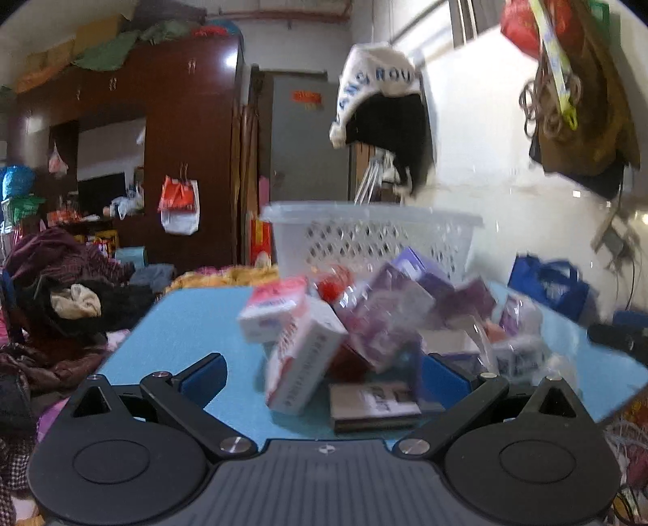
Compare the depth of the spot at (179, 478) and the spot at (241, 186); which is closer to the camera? spot at (179, 478)
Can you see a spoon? No
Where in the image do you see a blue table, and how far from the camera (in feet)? (195, 320), 1.1 feet
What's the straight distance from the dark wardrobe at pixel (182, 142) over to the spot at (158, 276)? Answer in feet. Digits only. 4.5
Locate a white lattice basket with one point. (373, 243)
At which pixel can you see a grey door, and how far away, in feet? (308, 142), 8.4 feet
